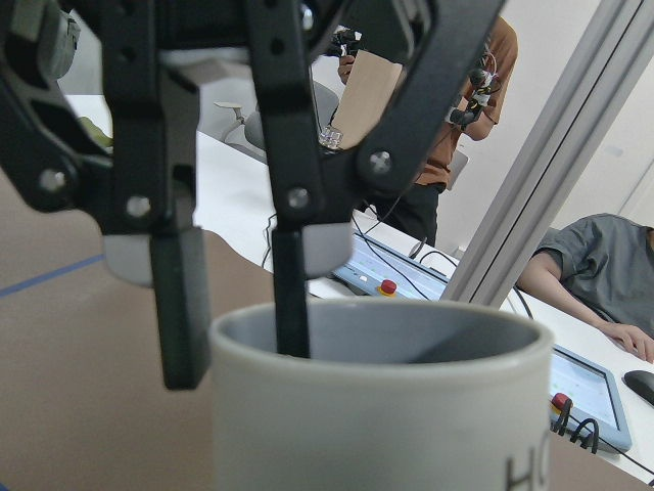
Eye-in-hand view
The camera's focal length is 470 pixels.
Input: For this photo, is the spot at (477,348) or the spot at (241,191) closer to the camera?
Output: The nearer one is the spot at (477,348).
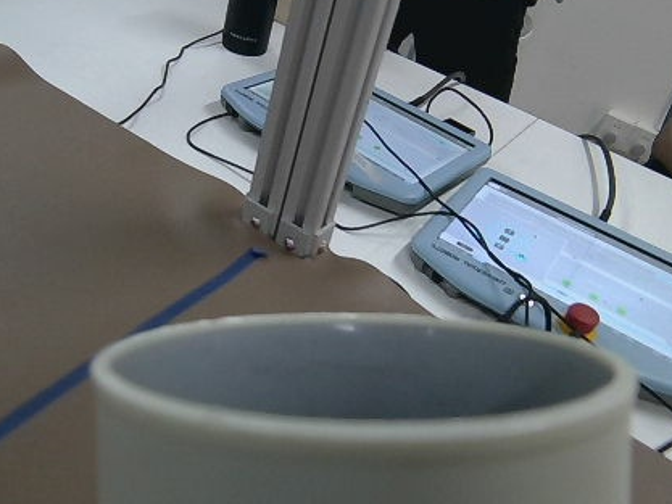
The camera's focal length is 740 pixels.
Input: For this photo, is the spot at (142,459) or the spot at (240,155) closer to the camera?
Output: The nearer one is the spot at (142,459).
